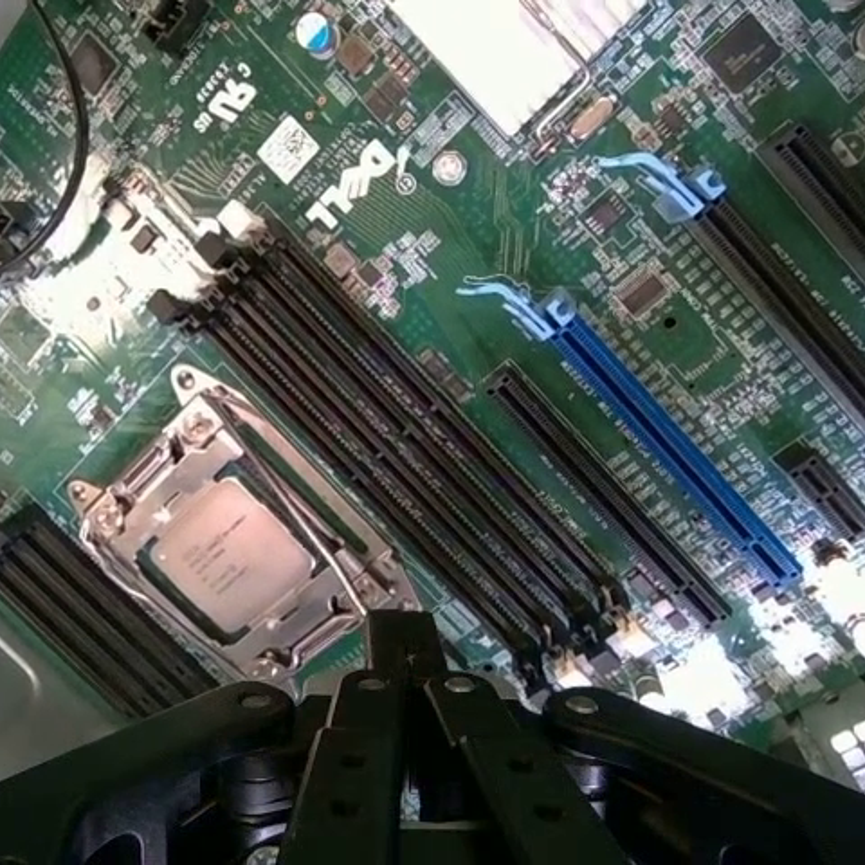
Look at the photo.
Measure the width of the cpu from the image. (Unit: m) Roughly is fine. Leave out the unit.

0.04

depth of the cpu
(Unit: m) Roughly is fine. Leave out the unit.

0.22

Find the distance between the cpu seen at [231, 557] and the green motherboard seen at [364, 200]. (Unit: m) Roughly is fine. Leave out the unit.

0.11

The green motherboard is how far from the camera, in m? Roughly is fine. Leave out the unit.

0.18

